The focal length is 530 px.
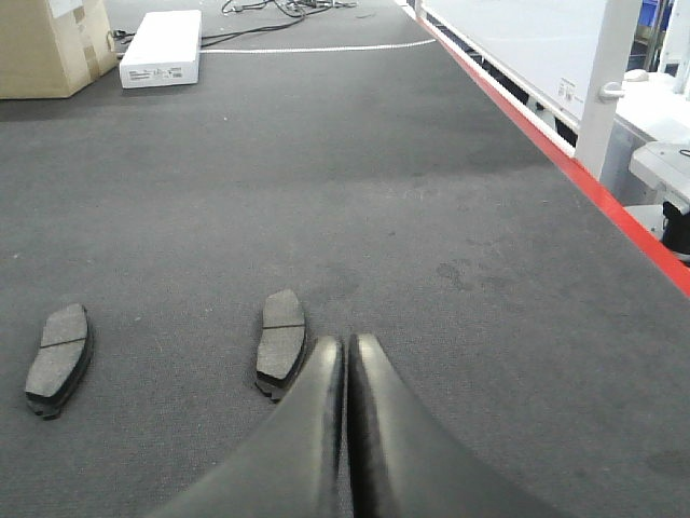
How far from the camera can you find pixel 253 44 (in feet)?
4.445

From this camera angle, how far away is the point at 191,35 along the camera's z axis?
1213 mm

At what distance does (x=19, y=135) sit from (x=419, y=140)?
0.617m

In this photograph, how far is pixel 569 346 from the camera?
0.412 metres

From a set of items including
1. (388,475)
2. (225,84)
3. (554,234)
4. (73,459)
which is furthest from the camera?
(225,84)

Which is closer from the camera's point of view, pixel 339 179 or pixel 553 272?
pixel 553 272

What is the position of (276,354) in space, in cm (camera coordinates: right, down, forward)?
(-5.0, 8.3, 39.1)

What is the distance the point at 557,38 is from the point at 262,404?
695mm

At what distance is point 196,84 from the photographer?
106.4 cm

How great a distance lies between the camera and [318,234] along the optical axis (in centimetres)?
56.0

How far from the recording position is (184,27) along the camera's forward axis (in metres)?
1.284

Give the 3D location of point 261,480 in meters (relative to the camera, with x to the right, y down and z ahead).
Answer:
(-0.011, 0.030, 0.068)

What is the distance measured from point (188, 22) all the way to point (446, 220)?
1045 mm

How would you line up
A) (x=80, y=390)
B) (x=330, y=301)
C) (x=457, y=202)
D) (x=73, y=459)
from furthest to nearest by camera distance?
(x=457, y=202), (x=330, y=301), (x=80, y=390), (x=73, y=459)

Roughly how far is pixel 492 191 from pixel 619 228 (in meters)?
0.143

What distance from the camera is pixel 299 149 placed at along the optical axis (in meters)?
0.765

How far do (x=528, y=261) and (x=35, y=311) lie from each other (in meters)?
0.446

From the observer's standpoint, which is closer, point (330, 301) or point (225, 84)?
point (330, 301)

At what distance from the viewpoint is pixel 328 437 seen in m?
0.081

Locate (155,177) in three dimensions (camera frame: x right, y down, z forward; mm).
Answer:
(-244, -82, 691)

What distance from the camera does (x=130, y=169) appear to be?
0.713 metres

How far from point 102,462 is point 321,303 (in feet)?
0.658

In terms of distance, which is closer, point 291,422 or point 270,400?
point 291,422
